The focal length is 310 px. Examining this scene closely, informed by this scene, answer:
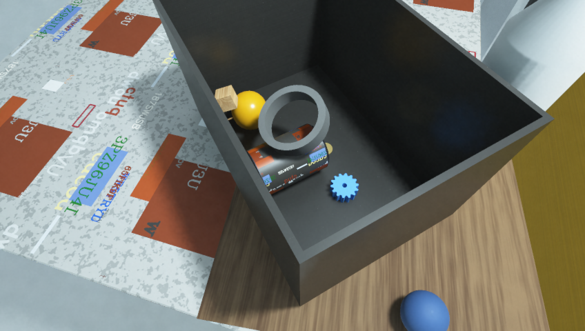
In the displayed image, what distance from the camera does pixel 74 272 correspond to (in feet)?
1.430

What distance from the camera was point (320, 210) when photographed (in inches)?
18.57

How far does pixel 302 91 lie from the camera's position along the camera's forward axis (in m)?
0.426

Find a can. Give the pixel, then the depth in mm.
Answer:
(288, 166), 439 mm

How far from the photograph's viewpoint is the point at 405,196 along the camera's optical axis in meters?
0.243

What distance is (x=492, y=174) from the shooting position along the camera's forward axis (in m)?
0.354

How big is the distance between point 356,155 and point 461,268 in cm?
22.1

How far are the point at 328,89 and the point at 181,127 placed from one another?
11.11 inches

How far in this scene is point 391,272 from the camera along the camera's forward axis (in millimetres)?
426

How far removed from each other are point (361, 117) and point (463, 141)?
0.210 meters

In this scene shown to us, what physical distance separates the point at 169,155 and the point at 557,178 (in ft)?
3.193

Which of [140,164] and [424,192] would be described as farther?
[140,164]

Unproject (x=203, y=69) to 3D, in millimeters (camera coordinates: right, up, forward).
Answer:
(-144, 155, 511)

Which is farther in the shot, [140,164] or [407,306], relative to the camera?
[140,164]

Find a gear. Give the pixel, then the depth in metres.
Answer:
(343,187), 0.471 metres

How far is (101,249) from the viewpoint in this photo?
452 millimetres

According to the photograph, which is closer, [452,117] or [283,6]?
[452,117]

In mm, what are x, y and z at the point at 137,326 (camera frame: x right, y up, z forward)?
(-611, -636, 1241)

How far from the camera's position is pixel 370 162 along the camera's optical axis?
514mm

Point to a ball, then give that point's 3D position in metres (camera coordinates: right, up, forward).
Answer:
(424, 312), at (0.148, -0.164, 0.352)
